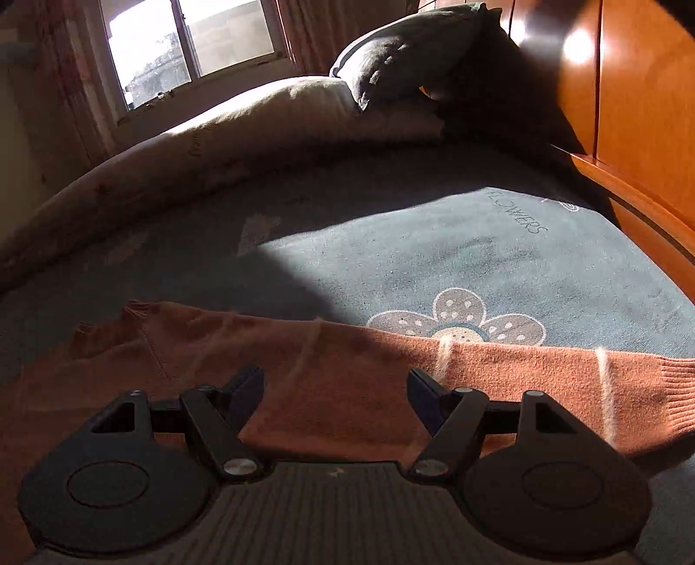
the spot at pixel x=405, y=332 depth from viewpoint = 28.4 centimeters
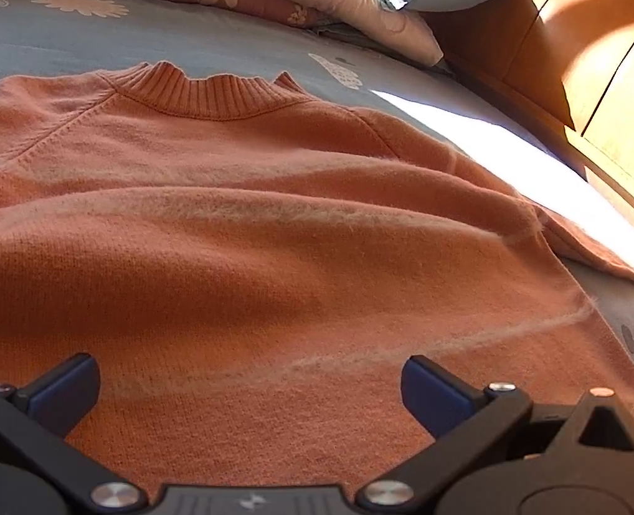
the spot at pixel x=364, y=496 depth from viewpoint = 6.4 centimeters
